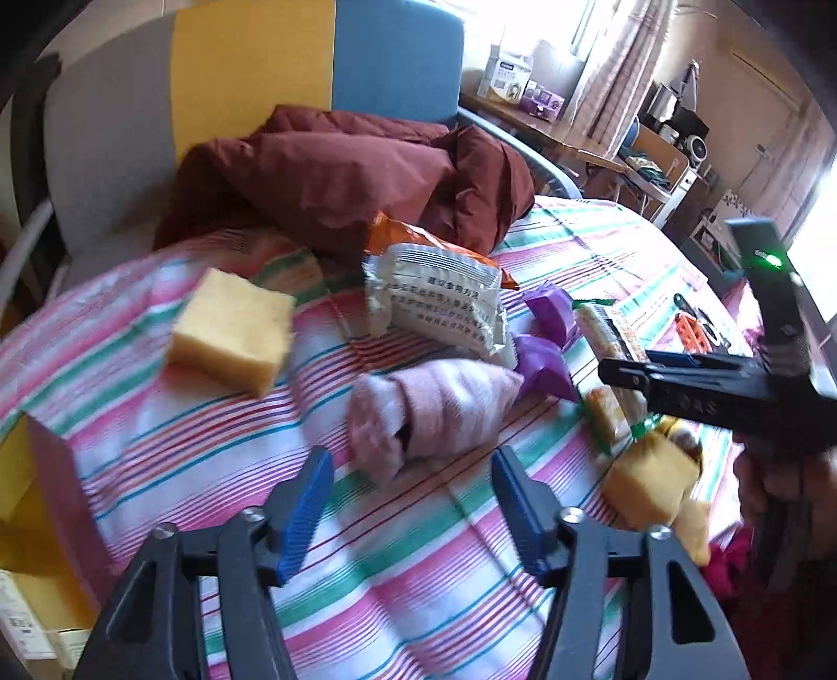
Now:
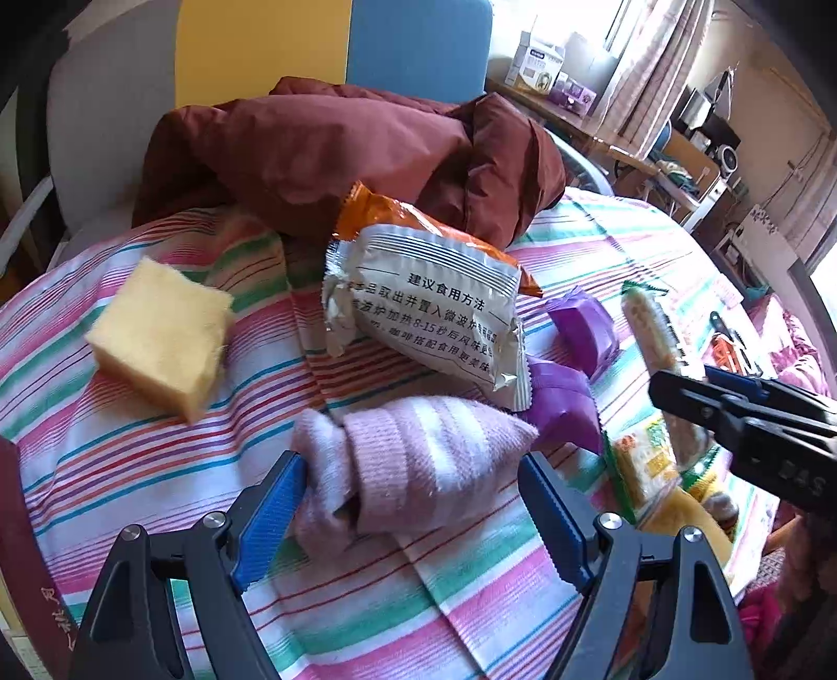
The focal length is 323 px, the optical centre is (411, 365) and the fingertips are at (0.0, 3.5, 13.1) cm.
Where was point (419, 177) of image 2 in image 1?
[420, 203]
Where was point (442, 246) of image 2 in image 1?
[447, 257]
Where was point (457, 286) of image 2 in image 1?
[460, 284]
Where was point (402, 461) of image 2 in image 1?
[438, 395]
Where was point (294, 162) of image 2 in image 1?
[326, 194]
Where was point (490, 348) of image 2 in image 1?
[485, 325]
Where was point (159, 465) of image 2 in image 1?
[236, 431]
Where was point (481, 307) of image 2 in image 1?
[476, 297]
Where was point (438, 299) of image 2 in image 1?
[448, 293]
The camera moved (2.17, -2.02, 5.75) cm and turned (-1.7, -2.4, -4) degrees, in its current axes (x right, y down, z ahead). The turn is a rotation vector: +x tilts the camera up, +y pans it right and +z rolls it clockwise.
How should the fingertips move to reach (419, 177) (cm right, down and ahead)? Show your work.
Same point in image 1: (420, 203)
Lens distortion: noticeable, but triangulation still works here
Without the rotation = (420, 203) rotated by (1.7, 2.4, 4) degrees = (446, 192)
Parallax in x = 446 − 419 = 27 px
Pixels from centre = 446 − 411 = 35 px
Depth = (focal length × move right − pixels from centre × move ahead) / parallax = (323 × 2.17 − 35 × 5.75) / 27 = (700.91 − 201.25) / 27 = 499.66 / 27 = 18.5 cm
Right of the camera ≈ 0.5 cm
Down from the camera ≈ -12.3 cm
Offset = (right, down, depth) − fingertips = (0.5, -12.3, 18.5) − (0.0, 3.5, 13.1) = (0.5, -15.8, 5.4) cm
Would closing now pinch that exact spot? no
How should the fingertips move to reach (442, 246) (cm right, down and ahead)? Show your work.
Same point in image 1: (447, 257)
Lens distortion: small
Without the rotation = (447, 257) rotated by (1.7, 2.4, 4) degrees = (469, 249)
Parallax in x = 469 − 442 = 27 px
Pixels from centre = 469 − 411 = 58 px
Depth = (focal length × move right − pixels from centre × move ahead) / parallax = (323 × 2.17 − 58 × 5.75) / 27 = (700.91 − 333.5) / 27 = 367.41 / 27 = 13.6 cm
Right of the camera ≈ 1.4 cm
Down from the camera ≈ -5.3 cm
Offset = (right, down, depth) − fingertips = (1.4, -5.3, 13.6) − (0.0, 3.5, 13.1) = (1.4, -8.8, 0.5) cm
Would closing now pinch that exact spot? no
